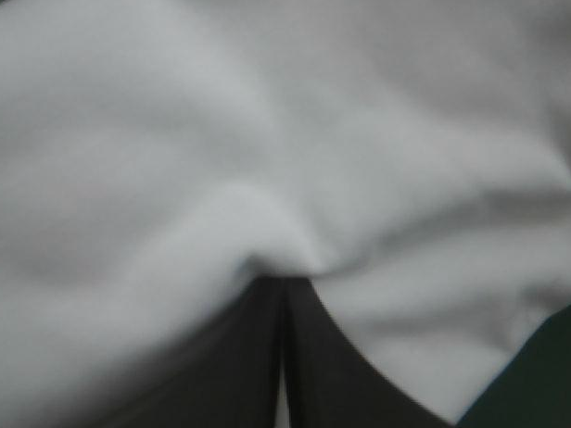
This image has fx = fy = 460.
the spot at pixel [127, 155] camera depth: 0.099 m.
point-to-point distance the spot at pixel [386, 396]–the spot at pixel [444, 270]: 0.083 m.
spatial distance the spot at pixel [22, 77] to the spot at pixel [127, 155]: 0.024 m.
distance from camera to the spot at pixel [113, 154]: 0.097 m.
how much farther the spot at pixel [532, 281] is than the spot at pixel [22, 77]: 0.072 m.
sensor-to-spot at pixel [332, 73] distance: 0.123 m.
